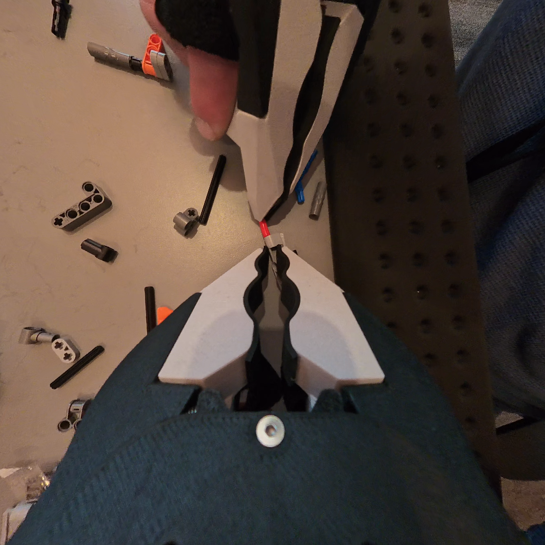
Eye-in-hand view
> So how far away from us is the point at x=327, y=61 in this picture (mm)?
98
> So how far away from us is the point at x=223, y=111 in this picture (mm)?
105
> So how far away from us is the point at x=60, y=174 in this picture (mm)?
138
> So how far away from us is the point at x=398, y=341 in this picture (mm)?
74
